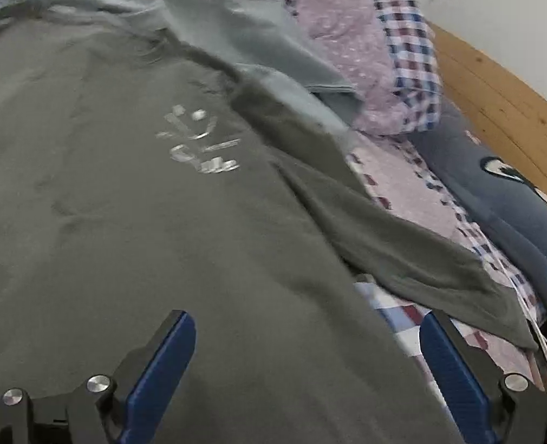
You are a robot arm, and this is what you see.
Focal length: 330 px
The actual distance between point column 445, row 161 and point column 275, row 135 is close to 60 centimetres.
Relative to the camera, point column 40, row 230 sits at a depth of 14 centimetres.
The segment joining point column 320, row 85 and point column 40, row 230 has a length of 50 centimetres.
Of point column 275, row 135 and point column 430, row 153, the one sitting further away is point column 430, row 153.
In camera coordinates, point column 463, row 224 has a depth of 62 centimetres.
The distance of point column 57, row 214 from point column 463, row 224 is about 69 centimetres.
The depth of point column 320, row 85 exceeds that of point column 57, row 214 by 38 centimetres.
